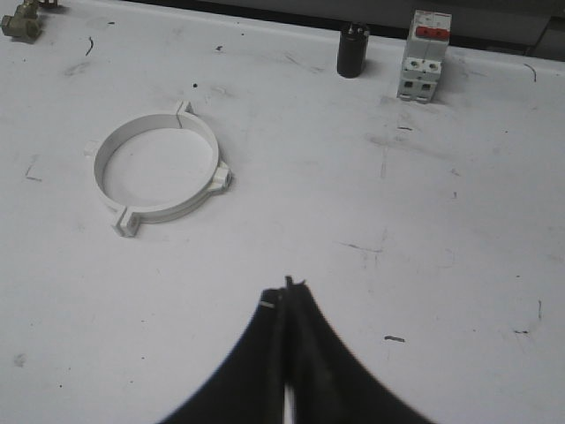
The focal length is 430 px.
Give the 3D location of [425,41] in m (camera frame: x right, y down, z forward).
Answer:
(0.139, -0.152, 0.417)

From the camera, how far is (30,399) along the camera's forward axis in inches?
12.72

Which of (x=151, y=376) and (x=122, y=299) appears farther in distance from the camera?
(x=122, y=299)

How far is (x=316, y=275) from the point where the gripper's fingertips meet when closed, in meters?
0.255

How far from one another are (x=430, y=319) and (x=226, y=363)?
303 mm

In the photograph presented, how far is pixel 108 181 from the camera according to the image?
42.3 cm

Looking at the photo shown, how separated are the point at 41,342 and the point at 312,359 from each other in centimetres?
34.0

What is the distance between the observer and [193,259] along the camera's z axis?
379 mm

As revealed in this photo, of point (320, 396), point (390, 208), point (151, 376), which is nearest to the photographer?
point (320, 396)

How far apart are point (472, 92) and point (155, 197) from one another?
0.347m

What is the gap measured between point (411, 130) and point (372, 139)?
0.041 m

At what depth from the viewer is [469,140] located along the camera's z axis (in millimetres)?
435

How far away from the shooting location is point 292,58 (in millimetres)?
505

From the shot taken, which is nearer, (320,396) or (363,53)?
(320,396)

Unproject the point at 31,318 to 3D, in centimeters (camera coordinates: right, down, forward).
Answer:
(-20.1, 9.4, 35.5)

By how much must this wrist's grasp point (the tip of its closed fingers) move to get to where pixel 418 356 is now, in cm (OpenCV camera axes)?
(10.2, 8.5, 21.5)

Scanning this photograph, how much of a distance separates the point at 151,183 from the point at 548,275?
360 millimetres

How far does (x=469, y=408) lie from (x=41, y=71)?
54.1 cm

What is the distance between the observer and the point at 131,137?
0.451 metres

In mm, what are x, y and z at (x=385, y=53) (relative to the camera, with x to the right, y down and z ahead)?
(122, -171, 504)

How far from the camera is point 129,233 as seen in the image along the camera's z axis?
1.273 ft

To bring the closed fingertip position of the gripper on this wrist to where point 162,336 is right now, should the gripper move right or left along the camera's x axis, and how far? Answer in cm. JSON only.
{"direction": "left", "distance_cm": 9.5}

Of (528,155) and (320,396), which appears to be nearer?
(320,396)

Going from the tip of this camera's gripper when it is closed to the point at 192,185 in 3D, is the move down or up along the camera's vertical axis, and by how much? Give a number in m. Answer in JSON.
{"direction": "up", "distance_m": 0.047}

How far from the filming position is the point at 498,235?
1.248 ft

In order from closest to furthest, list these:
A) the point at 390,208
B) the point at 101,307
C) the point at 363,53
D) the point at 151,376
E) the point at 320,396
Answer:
the point at 320,396
the point at 151,376
the point at 101,307
the point at 390,208
the point at 363,53

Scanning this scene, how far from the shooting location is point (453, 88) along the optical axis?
47.2 cm
